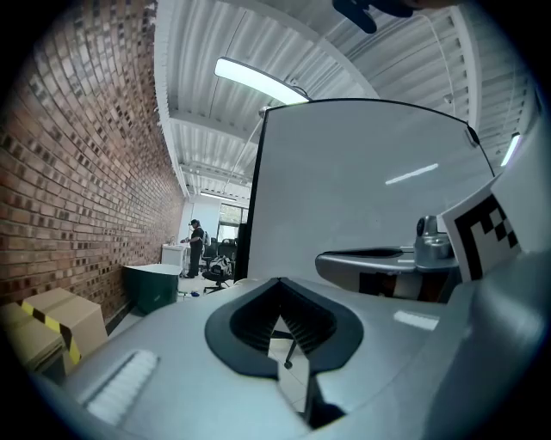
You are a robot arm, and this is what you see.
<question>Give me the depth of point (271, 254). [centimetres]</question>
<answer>It's about 36 centimetres away.</answer>
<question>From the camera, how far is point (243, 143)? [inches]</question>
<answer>94 inches.</answer>
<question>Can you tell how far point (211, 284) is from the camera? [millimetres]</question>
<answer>Roughly 2589 millimetres from the viewpoint.</answer>
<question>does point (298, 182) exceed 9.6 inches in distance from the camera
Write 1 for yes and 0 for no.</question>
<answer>1</answer>
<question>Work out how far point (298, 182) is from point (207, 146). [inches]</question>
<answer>113 inches or so.</answer>
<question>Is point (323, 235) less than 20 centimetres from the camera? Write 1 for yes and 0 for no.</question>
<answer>0</answer>
